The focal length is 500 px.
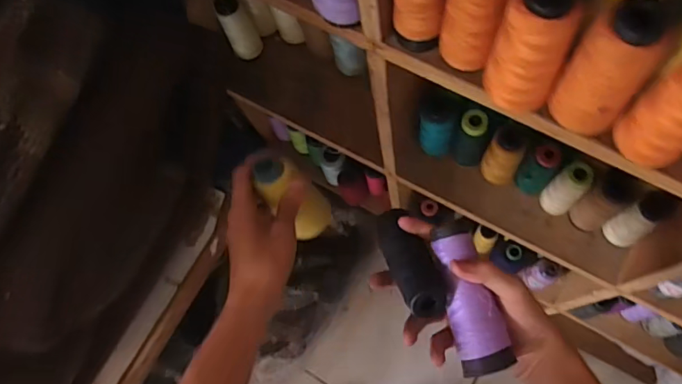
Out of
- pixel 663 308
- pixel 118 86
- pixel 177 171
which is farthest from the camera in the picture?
pixel 663 308

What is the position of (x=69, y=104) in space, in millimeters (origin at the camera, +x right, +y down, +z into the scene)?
(-215, -71, 429)

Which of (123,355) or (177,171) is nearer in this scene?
(177,171)

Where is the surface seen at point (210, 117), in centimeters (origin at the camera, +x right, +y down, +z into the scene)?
(-15.5, -9.0, 62.7)

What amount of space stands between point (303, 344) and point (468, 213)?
632 millimetres

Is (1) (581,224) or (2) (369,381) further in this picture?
(2) (369,381)

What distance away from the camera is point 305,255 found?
1124 millimetres

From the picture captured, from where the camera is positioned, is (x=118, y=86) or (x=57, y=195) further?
(x=118, y=86)

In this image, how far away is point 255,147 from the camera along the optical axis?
1066 mm

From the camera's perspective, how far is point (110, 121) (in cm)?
47.1

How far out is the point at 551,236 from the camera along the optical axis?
65.4cm

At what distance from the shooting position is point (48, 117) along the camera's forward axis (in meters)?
0.411

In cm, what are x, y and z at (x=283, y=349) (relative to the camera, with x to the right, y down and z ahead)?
(-12.1, 34.7, 116.1)

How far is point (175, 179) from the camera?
22.06 inches

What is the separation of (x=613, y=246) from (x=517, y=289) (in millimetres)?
325

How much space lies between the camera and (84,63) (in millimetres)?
444

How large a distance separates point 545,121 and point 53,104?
14.89 inches

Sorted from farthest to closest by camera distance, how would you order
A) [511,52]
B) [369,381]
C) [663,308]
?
[369,381] → [663,308] → [511,52]

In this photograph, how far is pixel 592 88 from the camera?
305 millimetres

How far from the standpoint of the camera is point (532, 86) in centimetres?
34.0

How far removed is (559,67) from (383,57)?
0.503 ft

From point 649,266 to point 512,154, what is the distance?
207 millimetres

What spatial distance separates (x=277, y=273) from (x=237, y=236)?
0.176ft
